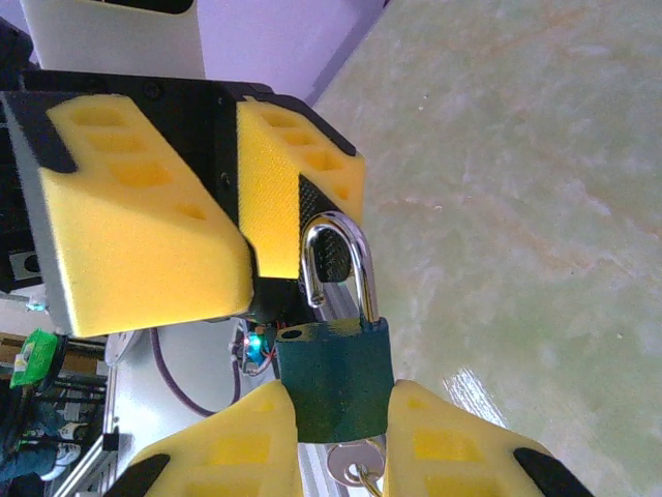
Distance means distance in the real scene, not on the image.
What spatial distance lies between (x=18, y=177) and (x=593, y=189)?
0.291 metres

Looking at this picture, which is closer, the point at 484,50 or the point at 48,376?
the point at 484,50

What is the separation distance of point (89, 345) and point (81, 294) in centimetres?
333.4

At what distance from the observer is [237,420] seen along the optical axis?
0.237ft

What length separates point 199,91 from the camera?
0.432 ft

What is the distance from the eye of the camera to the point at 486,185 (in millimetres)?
314

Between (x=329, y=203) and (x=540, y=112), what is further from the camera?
(x=540, y=112)

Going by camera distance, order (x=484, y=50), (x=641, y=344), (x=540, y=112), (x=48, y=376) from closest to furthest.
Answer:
1. (x=641, y=344)
2. (x=540, y=112)
3. (x=484, y=50)
4. (x=48, y=376)

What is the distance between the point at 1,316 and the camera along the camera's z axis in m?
2.721

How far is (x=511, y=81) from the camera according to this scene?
12.96 inches

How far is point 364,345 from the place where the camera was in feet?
0.273

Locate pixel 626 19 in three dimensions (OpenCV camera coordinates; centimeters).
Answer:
(20.1, -15.8, 27.4)

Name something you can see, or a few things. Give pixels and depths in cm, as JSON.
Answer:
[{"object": "silver key", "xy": [351, 462], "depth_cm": 9.1}, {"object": "steel shackle", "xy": [364, 285], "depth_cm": 8.5}, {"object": "small dark-green padlock", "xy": [333, 378], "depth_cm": 8.2}]

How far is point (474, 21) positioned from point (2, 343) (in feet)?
11.682

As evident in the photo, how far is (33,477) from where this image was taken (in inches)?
101.98

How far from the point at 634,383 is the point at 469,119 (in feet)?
0.770

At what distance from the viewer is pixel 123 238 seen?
70 millimetres

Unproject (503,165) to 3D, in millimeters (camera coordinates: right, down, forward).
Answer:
(130, -65, 309)
